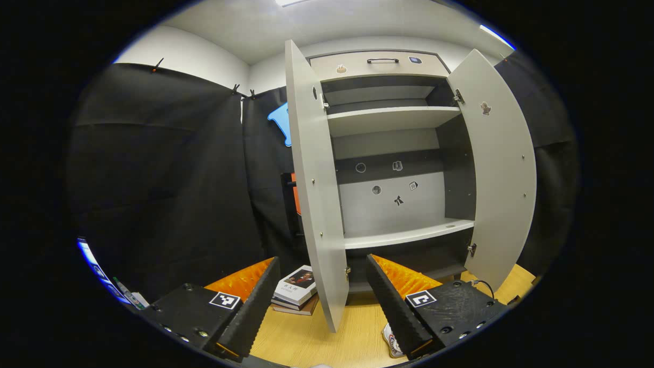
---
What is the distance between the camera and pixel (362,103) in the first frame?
28.6 in
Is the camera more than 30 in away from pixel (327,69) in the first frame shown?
no
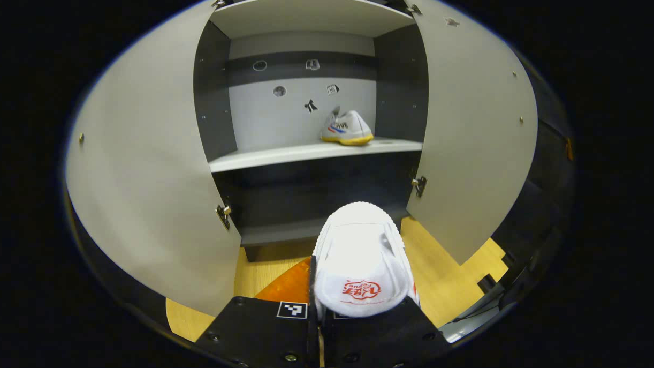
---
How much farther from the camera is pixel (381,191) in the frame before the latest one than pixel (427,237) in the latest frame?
10.8 in
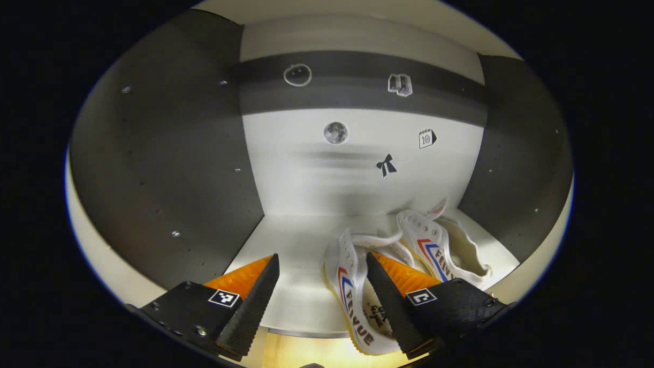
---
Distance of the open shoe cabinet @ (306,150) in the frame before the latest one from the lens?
11.4 in
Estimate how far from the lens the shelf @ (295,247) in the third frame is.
11.0 in
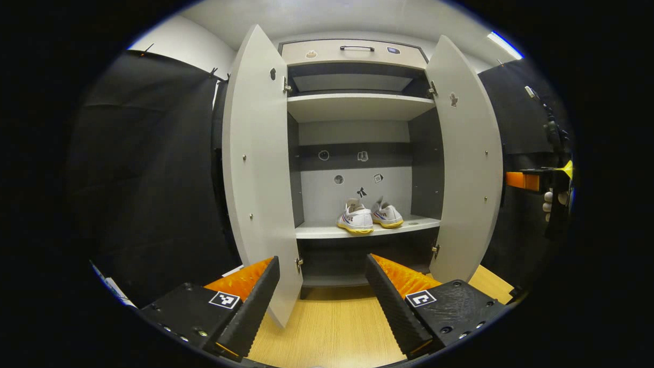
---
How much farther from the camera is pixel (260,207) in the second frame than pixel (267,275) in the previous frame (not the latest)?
13.6 in
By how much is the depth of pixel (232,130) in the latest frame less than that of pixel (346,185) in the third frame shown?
4.8 in
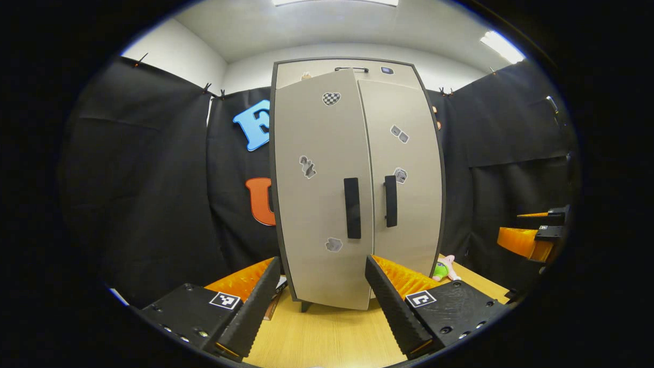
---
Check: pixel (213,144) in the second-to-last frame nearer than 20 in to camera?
no
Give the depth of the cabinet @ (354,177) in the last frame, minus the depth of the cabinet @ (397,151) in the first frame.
-14.1 in
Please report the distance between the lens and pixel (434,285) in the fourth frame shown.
3.1 in
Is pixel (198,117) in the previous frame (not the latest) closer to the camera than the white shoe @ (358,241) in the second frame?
no
